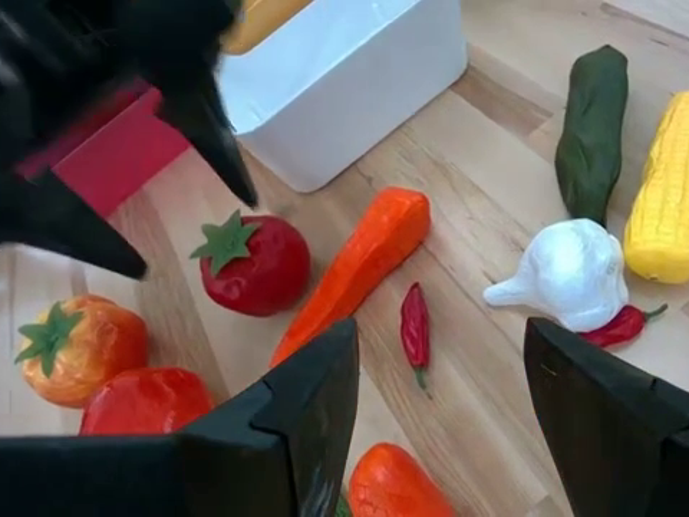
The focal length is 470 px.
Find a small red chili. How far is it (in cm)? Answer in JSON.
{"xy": [619, 331], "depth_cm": 23.1}
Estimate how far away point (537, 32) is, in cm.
37.2
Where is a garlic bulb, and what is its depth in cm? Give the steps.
Location: (566, 282)
Opposite edges: (527, 247), (606, 322)
Size in pixels = √((606 - 527)² + (322 - 247)²) = 109 px
Real size ≈ 5.1 cm
Distance from the camera = focal length × real size / size in pixels = 470 × 5.1 / 109 = 22.0 cm
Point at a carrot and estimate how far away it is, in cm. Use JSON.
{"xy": [394, 227], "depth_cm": 29.1}
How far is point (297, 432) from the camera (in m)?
0.062
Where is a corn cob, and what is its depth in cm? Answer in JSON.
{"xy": [671, 221], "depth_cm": 22.6}
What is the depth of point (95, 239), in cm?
23.7
